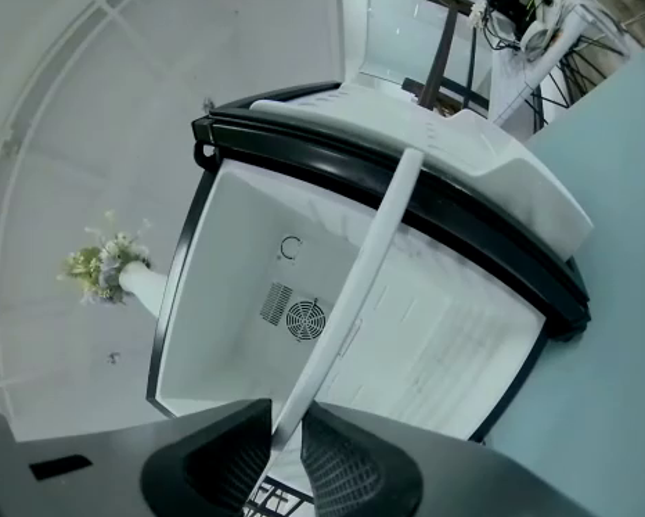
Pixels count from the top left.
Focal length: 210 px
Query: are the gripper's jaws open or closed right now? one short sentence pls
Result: The jaws are mostly closed, with just a small gap between the tips.
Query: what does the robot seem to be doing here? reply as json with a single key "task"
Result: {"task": "putting a flat white panel into a small open fridge or taking it out"}
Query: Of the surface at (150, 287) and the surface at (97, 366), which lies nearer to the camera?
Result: surface at (150, 287)
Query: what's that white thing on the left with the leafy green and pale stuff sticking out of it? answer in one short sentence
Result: It's a white vase with flowers in it.
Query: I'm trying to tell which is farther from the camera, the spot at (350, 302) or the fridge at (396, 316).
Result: fridge
